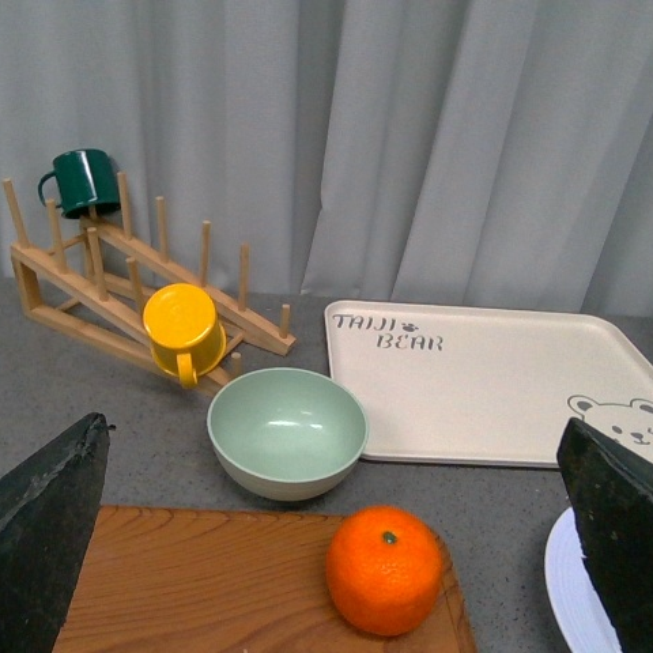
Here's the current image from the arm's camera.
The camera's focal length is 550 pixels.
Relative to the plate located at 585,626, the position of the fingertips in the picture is higher.
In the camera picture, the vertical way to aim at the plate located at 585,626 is down.
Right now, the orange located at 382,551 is 0.264 meters from the gripper tips.
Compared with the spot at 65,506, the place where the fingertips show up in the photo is higher.
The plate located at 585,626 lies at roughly 0.350 meters from the camera.
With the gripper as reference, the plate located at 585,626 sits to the right.
